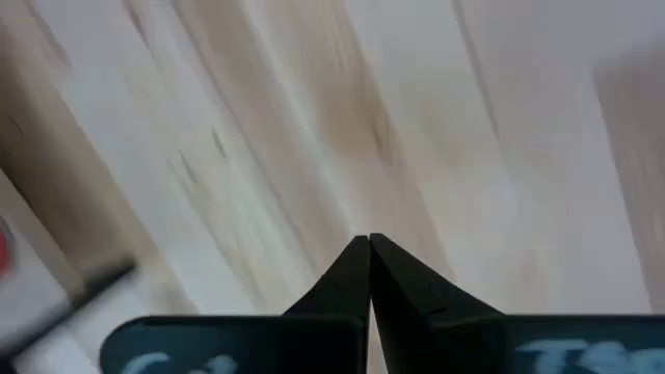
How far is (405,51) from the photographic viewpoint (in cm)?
15.5

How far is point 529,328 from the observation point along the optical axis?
3.5 cm

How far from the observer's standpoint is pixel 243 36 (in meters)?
0.167

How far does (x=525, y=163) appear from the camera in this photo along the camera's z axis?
0.527ft

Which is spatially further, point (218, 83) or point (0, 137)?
point (0, 137)

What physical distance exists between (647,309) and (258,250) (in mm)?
215

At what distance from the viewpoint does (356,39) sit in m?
0.157

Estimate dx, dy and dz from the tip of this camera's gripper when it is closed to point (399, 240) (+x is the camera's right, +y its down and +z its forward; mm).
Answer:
(25, 9, 78)

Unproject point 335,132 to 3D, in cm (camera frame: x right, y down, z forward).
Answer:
(0.0, -3.0, 17.4)

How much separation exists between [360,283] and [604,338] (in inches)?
1.70

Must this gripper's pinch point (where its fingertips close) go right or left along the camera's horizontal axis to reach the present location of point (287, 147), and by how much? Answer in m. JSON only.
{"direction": "left", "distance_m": 0.036}

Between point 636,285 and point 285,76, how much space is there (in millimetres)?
208

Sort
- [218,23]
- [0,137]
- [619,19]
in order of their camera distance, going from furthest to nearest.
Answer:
[0,137]
[218,23]
[619,19]

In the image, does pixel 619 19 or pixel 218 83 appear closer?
pixel 619 19

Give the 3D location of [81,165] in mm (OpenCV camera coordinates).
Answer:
(-163, -16, 214)

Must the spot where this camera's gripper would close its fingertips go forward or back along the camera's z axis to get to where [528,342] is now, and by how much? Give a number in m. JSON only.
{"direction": "back", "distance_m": 0.074}

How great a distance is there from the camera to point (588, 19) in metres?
0.137

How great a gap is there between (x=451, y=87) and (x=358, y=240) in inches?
3.79

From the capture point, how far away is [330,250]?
0.651 feet

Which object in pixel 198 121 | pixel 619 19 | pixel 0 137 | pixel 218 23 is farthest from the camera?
pixel 0 137

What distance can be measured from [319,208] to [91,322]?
0.221 m

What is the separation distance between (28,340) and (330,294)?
0.197 meters

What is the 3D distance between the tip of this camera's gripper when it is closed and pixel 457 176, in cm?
8.3

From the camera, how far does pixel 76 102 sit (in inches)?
7.84

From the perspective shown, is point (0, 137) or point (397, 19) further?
point (0, 137)

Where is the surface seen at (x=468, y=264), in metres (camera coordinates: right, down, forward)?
(0.073, 0.040, 0.184)

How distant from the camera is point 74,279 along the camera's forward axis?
7.77 inches
